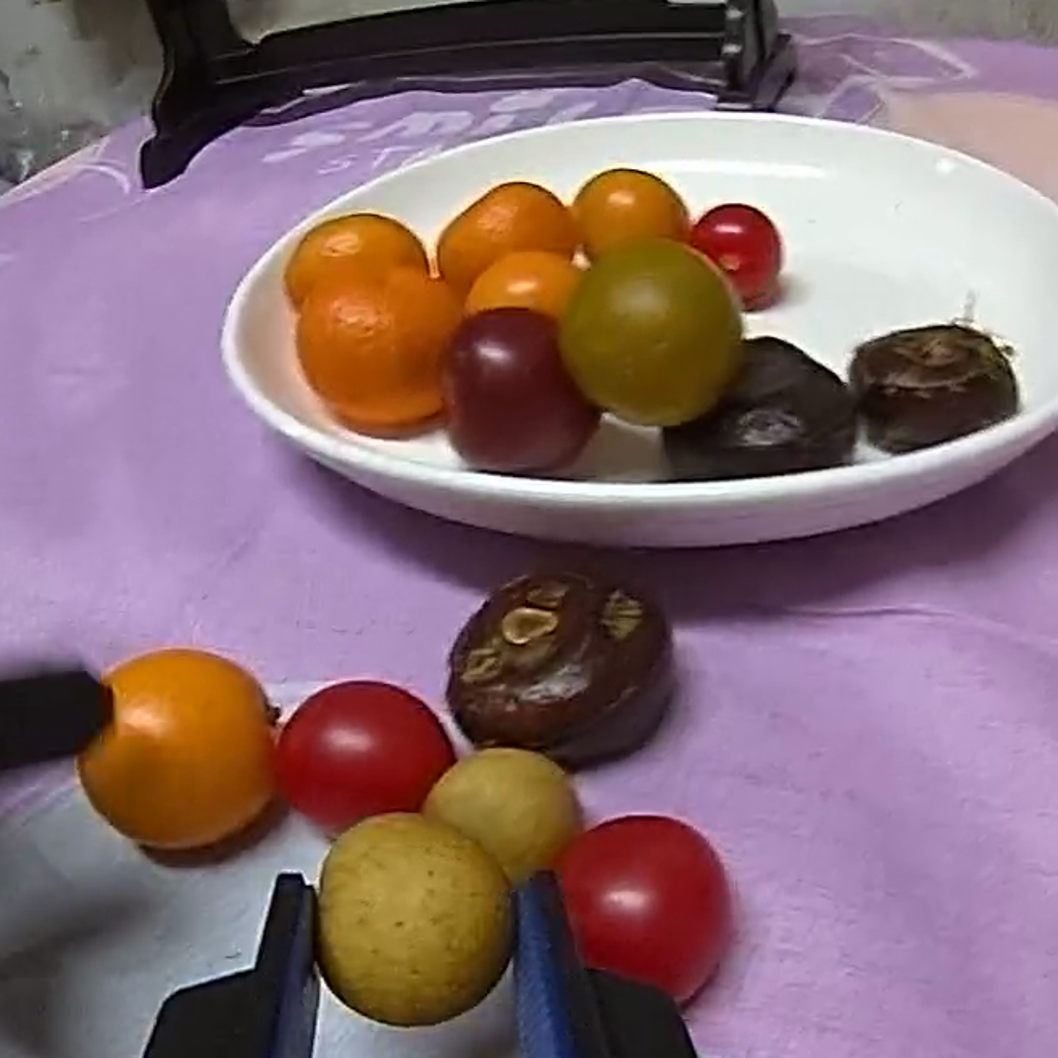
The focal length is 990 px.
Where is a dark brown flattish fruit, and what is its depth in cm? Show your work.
Position in the image: (562, 666)
Opposite edges: (455, 642), (673, 692)
Apparent size = sqrt((673 - 455)^2 + (692 - 642)^2) = 224 px
Physical size: about 4.0 cm
Distance = focal length * physical size / apparent size = 990 * 4.0 / 224 = 17.7 cm
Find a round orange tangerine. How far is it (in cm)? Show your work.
Position in the image: (179, 747)
Opposite edges: (177, 647), (181, 856)
Apparent size = sqrt((181 - 177)^2 + (856 - 647)^2) = 209 px
Physical size: about 3.7 cm
Distance = focal length * physical size / apparent size = 990 * 3.7 / 209 = 17.5 cm
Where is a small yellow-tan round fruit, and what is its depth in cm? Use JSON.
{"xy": [413, 916], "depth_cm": 10.9}
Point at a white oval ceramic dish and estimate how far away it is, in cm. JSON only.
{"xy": [920, 233], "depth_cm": 27.0}
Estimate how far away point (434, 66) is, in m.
0.47
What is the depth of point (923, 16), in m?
0.76
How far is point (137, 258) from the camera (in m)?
0.41
